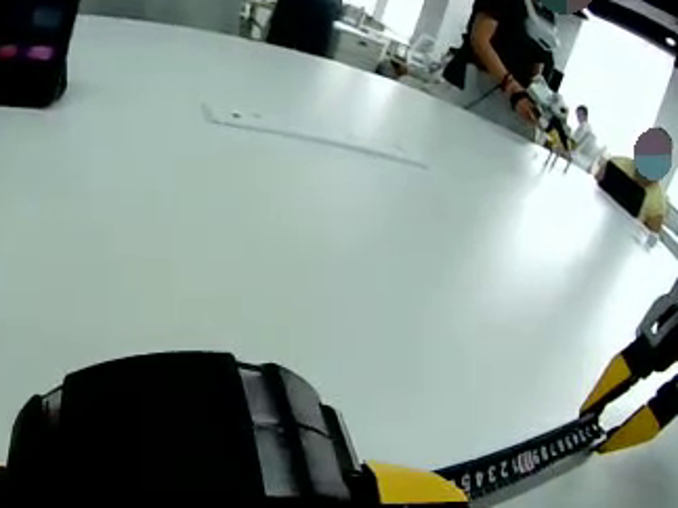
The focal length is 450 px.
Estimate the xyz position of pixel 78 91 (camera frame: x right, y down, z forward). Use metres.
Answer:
(-0.267, -0.181, 0.393)

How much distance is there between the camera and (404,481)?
0.100 metres

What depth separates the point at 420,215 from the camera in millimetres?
442

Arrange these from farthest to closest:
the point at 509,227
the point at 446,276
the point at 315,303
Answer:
the point at 509,227
the point at 446,276
the point at 315,303

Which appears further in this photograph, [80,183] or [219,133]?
[219,133]

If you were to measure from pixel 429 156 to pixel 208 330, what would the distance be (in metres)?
0.519

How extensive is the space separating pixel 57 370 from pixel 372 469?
13.5 cm

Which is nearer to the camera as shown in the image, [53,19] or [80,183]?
[80,183]

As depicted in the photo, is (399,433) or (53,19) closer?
(399,433)

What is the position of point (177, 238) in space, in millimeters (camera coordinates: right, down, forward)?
(-98, -10, 257)

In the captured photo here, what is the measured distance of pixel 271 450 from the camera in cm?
7.5

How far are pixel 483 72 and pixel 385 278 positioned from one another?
139.8 centimetres

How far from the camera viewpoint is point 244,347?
8.31 inches

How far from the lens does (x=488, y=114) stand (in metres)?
1.499

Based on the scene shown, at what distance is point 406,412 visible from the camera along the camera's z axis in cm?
22.2

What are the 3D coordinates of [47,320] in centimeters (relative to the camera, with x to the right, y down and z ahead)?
(-13.1, 3.1, 16.9)

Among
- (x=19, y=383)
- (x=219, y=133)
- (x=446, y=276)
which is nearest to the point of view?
(x=19, y=383)

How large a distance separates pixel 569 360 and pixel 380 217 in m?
0.215

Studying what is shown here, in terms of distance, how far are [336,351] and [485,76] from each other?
149.0 centimetres

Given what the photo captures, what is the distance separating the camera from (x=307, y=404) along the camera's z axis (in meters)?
0.091

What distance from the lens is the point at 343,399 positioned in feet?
0.690

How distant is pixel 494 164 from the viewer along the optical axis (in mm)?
834

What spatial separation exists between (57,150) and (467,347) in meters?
0.336
